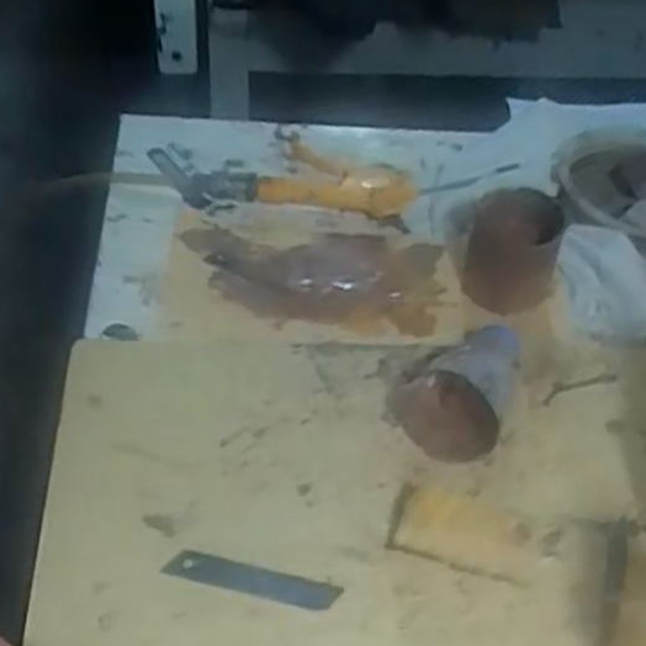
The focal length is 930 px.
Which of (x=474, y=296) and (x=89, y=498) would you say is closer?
(x=89, y=498)

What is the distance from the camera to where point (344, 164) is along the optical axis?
0.788 meters

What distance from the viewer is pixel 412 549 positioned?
55.1cm

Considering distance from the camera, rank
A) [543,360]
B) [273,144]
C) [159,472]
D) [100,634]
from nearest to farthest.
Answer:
1. [100,634]
2. [159,472]
3. [543,360]
4. [273,144]

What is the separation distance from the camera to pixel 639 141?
80.8cm

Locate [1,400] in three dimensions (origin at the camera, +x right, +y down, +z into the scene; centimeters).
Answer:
(-56.9, 13.6, 165.2)

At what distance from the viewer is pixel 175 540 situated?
1.821 feet

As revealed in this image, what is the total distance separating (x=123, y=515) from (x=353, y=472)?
144mm

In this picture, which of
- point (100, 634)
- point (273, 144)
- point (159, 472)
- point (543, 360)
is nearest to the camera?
point (100, 634)

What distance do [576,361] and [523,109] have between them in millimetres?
294

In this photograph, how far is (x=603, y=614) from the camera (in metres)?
0.546

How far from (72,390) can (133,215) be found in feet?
0.547

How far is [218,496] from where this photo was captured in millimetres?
577

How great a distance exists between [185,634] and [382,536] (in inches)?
5.07

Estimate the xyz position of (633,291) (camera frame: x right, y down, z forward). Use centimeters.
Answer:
(23.5, -2.4, 70.7)

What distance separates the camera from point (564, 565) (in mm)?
562

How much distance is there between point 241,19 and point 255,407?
106.5 centimetres

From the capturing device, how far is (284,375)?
635 millimetres

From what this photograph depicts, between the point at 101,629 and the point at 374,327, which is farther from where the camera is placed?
the point at 374,327

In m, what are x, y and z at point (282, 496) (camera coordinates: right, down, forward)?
(-0.025, 0.108, 0.581)

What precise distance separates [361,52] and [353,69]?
0.114 metres

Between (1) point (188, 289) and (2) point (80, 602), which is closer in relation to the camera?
(2) point (80, 602)

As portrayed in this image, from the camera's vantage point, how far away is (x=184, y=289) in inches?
27.49
